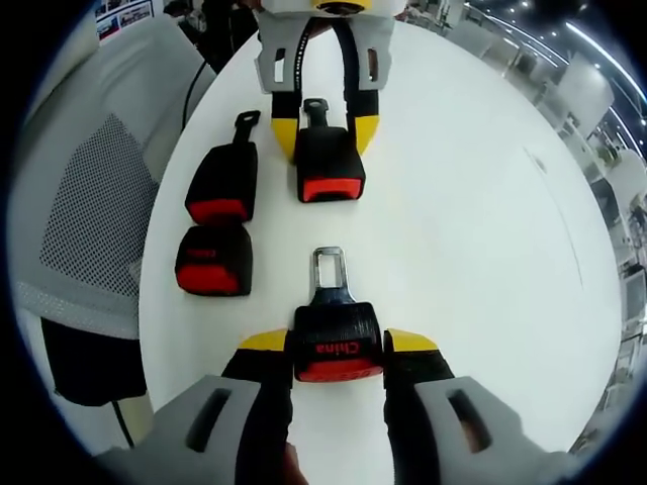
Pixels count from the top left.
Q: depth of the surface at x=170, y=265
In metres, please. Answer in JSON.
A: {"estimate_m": 0.138}
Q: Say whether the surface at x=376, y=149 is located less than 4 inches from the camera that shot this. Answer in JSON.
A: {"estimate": false}
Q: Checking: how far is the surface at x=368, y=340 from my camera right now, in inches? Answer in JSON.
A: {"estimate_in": 4.3}
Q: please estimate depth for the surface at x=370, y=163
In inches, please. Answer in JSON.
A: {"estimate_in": 7.9}
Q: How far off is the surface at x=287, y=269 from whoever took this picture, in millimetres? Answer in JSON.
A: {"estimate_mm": 149}
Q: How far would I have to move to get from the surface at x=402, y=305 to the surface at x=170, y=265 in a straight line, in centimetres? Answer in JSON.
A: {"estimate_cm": 18.4}
